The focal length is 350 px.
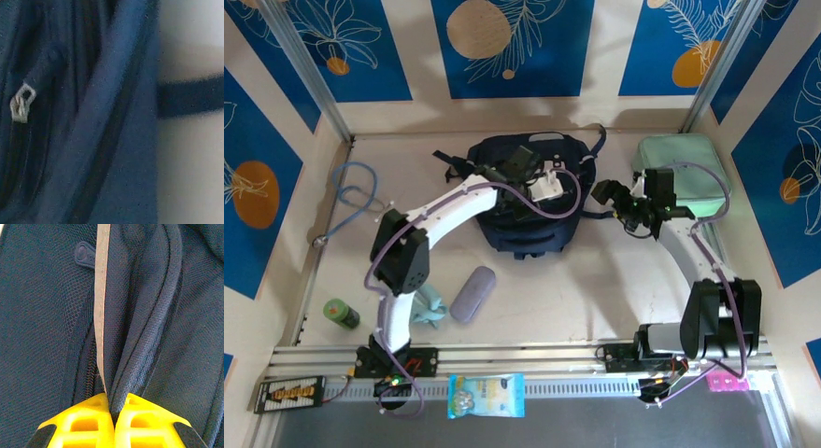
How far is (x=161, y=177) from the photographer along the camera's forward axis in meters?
0.253

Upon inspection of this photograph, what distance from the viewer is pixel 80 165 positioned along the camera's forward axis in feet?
0.518

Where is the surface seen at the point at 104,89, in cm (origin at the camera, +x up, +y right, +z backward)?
(1.0, -0.3, -15.9)

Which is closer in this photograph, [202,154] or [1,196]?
[1,196]

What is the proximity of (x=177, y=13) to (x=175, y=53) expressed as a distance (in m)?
0.028

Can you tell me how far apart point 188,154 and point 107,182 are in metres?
0.081

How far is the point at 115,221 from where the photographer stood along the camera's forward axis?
0.599 feet

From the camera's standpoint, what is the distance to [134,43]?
0.167 meters

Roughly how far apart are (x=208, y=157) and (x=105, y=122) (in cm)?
9.6

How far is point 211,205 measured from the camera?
0.740ft

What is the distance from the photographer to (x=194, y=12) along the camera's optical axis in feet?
0.768

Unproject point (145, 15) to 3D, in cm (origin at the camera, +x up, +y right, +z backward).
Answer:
(4.7, 1.6, -17.1)

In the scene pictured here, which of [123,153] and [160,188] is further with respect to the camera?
[160,188]

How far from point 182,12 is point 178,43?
0.072 ft

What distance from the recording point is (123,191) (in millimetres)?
183

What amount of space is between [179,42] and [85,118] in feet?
0.375

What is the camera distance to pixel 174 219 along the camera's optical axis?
0.805 feet

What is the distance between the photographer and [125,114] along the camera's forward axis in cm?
17.6

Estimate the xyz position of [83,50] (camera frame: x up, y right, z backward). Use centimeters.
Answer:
(3.3, -1.6, -18.9)

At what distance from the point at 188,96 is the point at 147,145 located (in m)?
0.065
